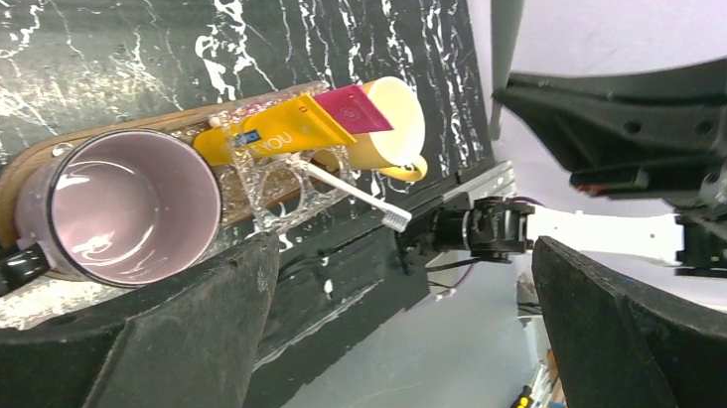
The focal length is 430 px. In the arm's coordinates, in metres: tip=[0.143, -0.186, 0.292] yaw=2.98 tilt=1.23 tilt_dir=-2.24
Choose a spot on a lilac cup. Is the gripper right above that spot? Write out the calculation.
Lilac cup: pixel (126, 208)
Going straight down, the gripper lands at: (117, 237)
Gap right in the picture ≈ 0.004 m
Gap up in the picture ≈ 0.020 m
Picture right, in the arm's axes = (cos(yaw), sin(yaw)) = (cos(2.98), sin(2.98)) = (-0.987, 0.161)
Picture up, in the arm's axes = (-sin(yaw), cos(yaw)) = (-0.161, -0.987)
Move = gap right · picture right + gap up · picture up = 0.004 · (-0.987, 0.161) + 0.020 · (-0.161, -0.987) = (-0.007, -0.019) m
Target = tip + move = (0.143, -0.186) + (-0.007, -0.019) = (0.136, -0.205) m
Length of the move = √((-0.007)² + (-0.019)²) = 0.02025 m
Lined up (within 0.02 m)? 0.02025 ≥ 0.02, so no
